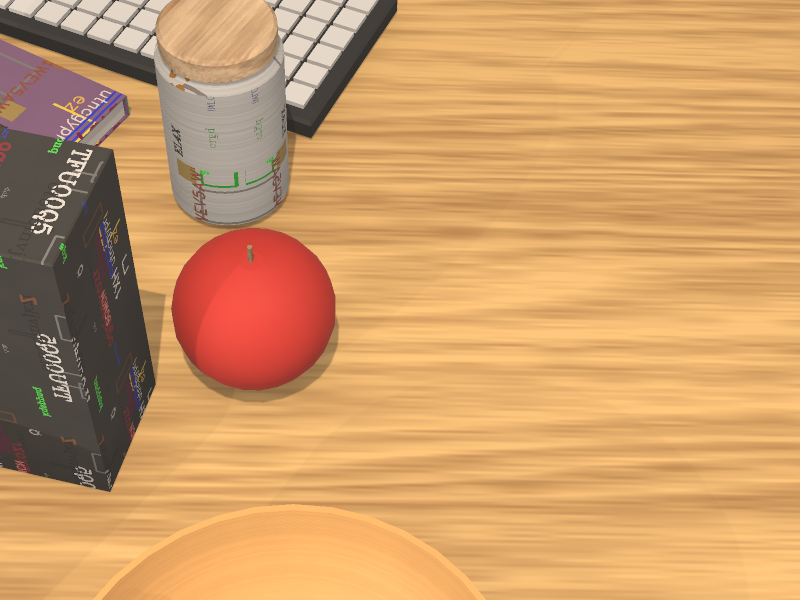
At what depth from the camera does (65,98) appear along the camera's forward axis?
803 millimetres

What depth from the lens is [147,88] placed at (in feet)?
2.738

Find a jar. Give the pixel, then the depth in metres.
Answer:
(223, 107), 0.689 metres

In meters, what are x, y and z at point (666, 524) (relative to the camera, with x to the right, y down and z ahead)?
(0.130, 0.109, 0.659)

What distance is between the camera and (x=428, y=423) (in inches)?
27.15

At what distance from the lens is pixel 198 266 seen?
0.659 m

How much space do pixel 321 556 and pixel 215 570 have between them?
0.048 m

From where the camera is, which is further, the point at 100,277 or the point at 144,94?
the point at 144,94

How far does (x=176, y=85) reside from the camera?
68.6 cm

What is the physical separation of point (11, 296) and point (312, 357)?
0.171 m

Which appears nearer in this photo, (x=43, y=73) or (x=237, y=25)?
(x=237, y=25)

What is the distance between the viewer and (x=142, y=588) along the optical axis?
58.7cm

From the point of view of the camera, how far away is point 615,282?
752 mm

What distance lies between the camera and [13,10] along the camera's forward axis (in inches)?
33.51

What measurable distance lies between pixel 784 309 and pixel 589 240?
4.49 inches

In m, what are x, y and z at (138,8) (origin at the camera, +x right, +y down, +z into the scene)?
(-0.166, -0.186, 0.860)

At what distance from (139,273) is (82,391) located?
16.3 centimetres

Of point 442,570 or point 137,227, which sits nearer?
point 442,570
